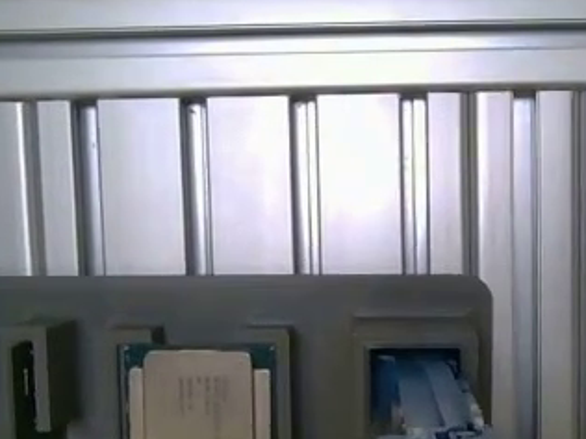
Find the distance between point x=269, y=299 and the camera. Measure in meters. 0.263
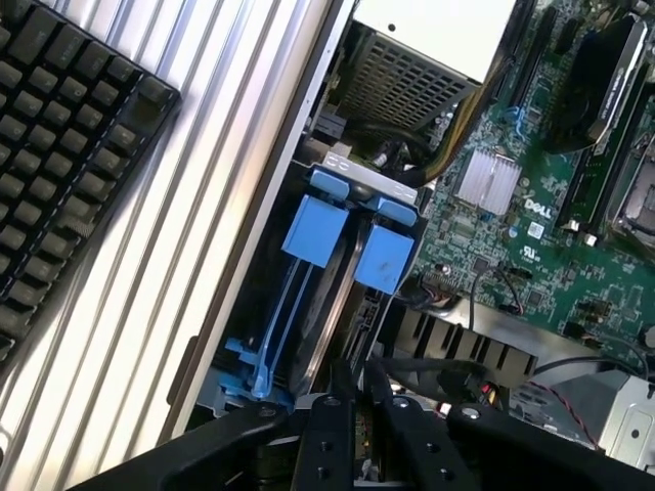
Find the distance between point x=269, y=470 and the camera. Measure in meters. 0.096
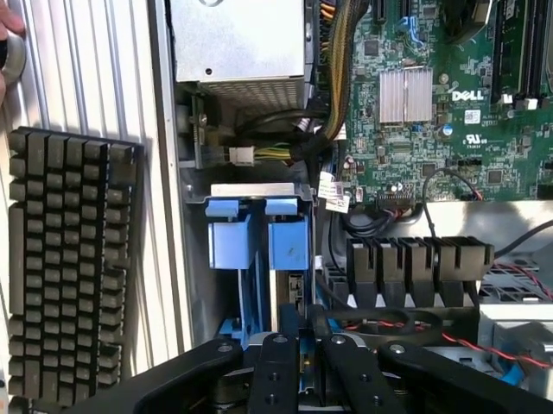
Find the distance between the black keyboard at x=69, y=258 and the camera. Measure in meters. 0.333
